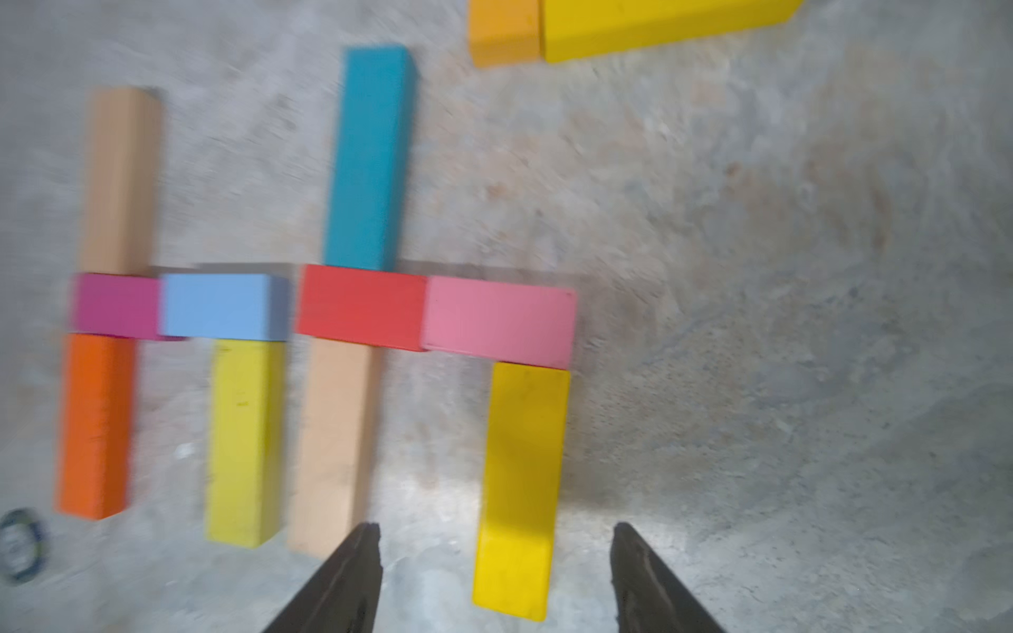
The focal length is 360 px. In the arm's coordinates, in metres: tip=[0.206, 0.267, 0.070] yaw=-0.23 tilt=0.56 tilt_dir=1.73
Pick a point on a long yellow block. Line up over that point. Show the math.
Long yellow block: pixel (589, 27)
Going straight down, the gripper lands at: (519, 479)
Error right in the picture ≈ 0.028 m
Error up in the picture ≈ 0.163 m
Picture right, in the arm's axes = (cos(yaw), sin(yaw)) = (cos(-0.23), sin(-0.23)) = (0.974, -0.228)
Picture up, in the arm's axes = (-sin(yaw), cos(yaw)) = (0.228, 0.974)
Move = error right · picture right + error up · picture up = 0.028 · (0.974, -0.228) + 0.163 · (0.228, 0.974) = (0.064, 0.152) m
Goal = tip + move = (0.206, 0.267) + (0.064, 0.152) = (0.270, 0.419) m
Distance to move = √(0.064² + 0.152²) = 0.165 m
Already lined up (within 0.02 m)? 0.165 ≥ 0.02, so no
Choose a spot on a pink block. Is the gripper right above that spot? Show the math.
Pink block: pixel (501, 322)
Going straight down, the gripper lands at: (519, 479)
Error right in the picture ≈ -0.006 m
Error up in the picture ≈ 0.057 m
Picture right, in the arm's axes = (cos(yaw), sin(yaw)) = (cos(-0.23), sin(-0.23)) = (0.974, -0.228)
Picture up, in the arm's axes = (-sin(yaw), cos(yaw)) = (0.228, 0.974)
Move = error right · picture right + error up · picture up = -0.006 · (0.974, -0.228) + 0.057 · (0.228, 0.974) = (0.007, 0.057) m
Goal = tip + move = (0.206, 0.267) + (0.007, 0.057) = (0.213, 0.324) m
Distance to move = √(0.007² + 0.057²) = 0.057 m
Lined up (within 0.02 m)? 0.057 ≥ 0.02, so no
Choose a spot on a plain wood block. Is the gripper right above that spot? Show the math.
Plain wood block: pixel (343, 374)
Going straight down, the gripper lands at: (519, 479)
Error right in the picture ≈ -0.076 m
Error up in the picture ≈ 0.037 m
Picture right, in the arm's axes = (cos(yaw), sin(yaw)) = (cos(-0.23), sin(-0.23)) = (0.974, -0.228)
Picture up, in the arm's axes = (-sin(yaw), cos(yaw)) = (0.228, 0.974)
Move = error right · picture right + error up · picture up = -0.076 · (0.974, -0.228) + 0.037 · (0.228, 0.974) = (-0.066, 0.053) m
Goal = tip + move = (0.206, 0.267) + (-0.066, 0.053) = (0.140, 0.320) m
Distance to move = √((-0.066)² + 0.053²) = 0.085 m
Lined up (within 0.02 m)? 0.085 ≥ 0.02, so no
